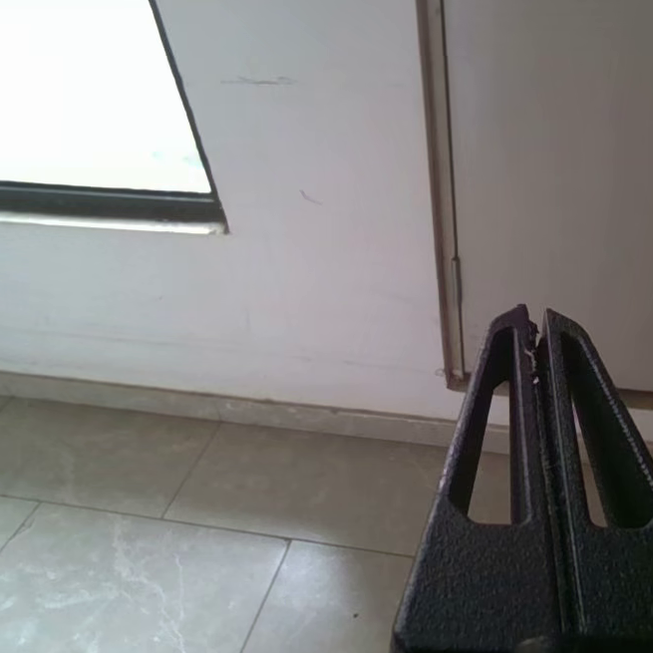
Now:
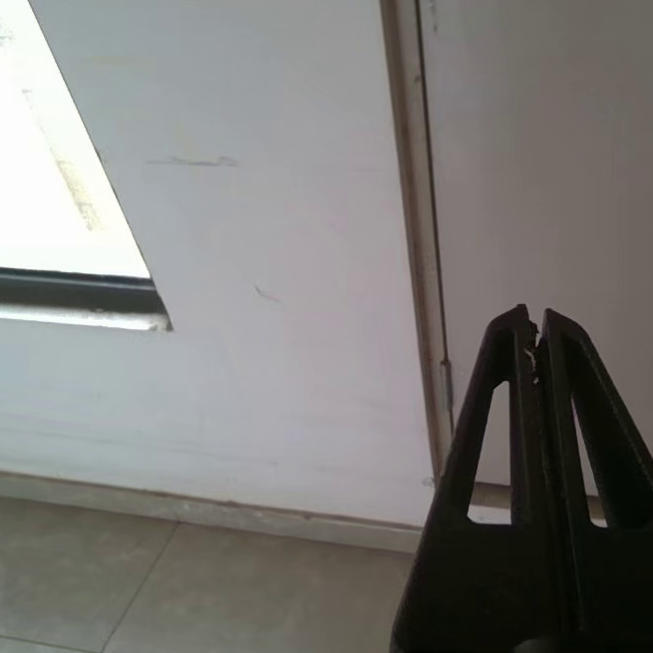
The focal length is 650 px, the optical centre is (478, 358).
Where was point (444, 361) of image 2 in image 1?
[454, 257]
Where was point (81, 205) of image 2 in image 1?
[155, 128]
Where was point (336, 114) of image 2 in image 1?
[374, 39]
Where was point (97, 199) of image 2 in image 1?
[169, 122]
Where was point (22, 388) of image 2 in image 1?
[94, 294]
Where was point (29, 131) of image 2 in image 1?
[118, 62]
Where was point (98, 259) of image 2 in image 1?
[166, 176]
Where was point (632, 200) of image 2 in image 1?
[606, 111]
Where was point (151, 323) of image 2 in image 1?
[210, 228]
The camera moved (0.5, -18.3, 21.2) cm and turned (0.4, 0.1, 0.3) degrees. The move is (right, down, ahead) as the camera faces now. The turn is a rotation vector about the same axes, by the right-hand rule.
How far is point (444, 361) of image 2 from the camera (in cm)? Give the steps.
In image 1: (454, 257)
Lens distortion: small
Without the rotation = (454, 257) rotated by (-0.4, -0.1, -0.3) degrees = (452, 262)
Parallax in y = 262 - 361 = -99 px
Pixels from centre = 262 - 358 = -96 px
Depth = (focal length · move down - pixels from centre · move ahead) / parallax = (650 · (-18.3) - (-96) · 21.2) / (-99) = (-11895 - (-2035.2)) / (-99) = -9859.8 / (-99) = 99.6 cm
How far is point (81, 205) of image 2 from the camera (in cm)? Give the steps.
In image 1: (155, 128)
Lens distortion: small
Without the rotation = (155, 128) rotated by (-0.4, -0.1, -0.3) degrees = (153, 135)
Parallax in x = 153 - 81 = 72 px
Pixels from centre = 153 - 478 = -325 px
Depth = (focal length · move right - pixels from centre · move ahead) / parallax = (650 · 0.5 - (-325) · 21.2) / 72 = (325 - (-6890)) / 72 = 7215 / 72 = 100.2 cm
